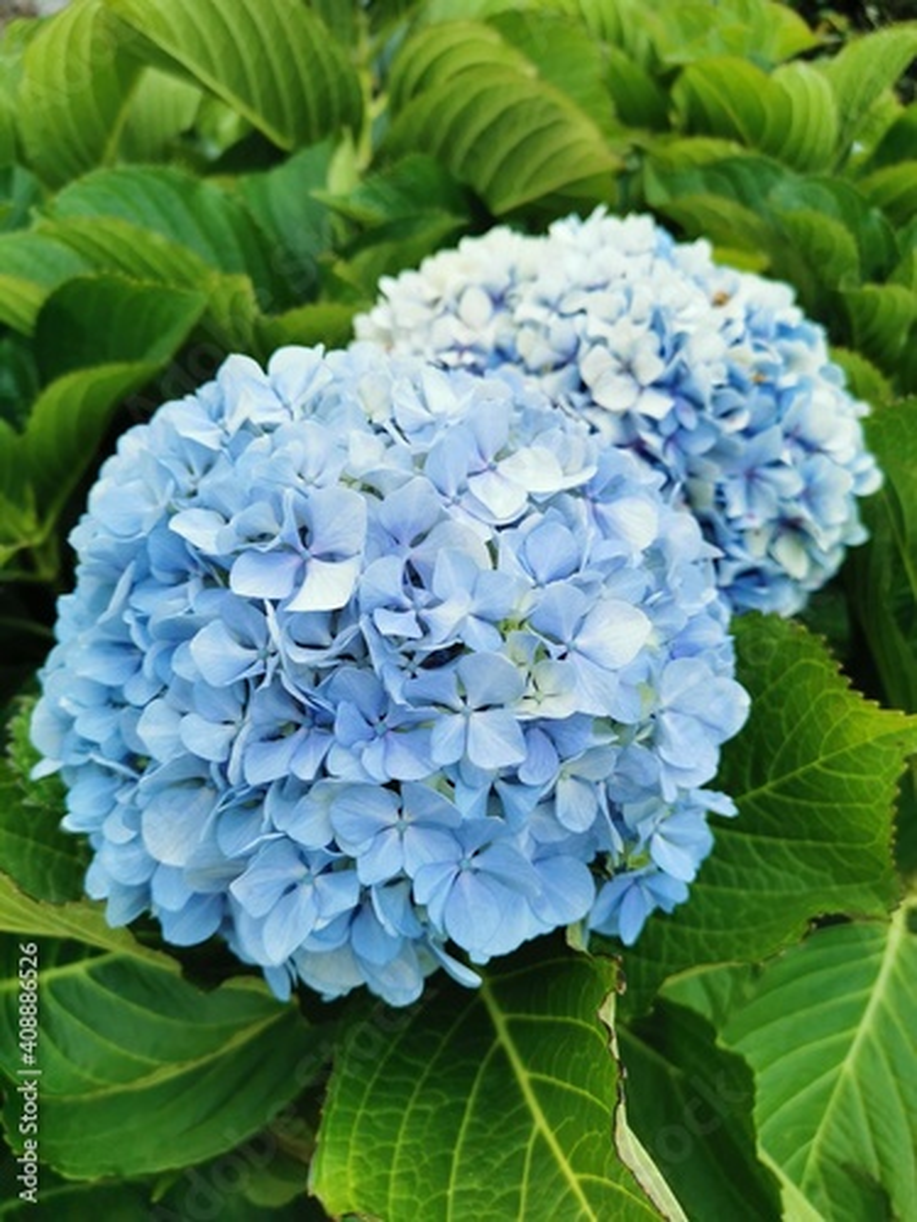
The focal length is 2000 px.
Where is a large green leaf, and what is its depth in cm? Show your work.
Pixel: (495, 120)
Edges: (399, 57), (610, 194)
Size in the image = sqrt((610 - 399)^2 + (194 - 57)^2) = 252 px
Real size: about 10.2 cm
Depth = focal length * real size / size in the image = 2000 * 10.2 / 252 = 81.0 cm
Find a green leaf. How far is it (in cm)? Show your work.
Pixel: (174, 216)
Edges: (79, 182), (267, 250)
Size in the image = sqrt((267 - 79)^2 + (250 - 182)^2) = 200 px
Real size: about 7.9 cm
Depth = focal length * real size / size in the image = 2000 * 7.9 / 200 = 79.0 cm
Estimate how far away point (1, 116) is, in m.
0.824
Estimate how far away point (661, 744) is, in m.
0.573
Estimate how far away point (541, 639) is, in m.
0.549
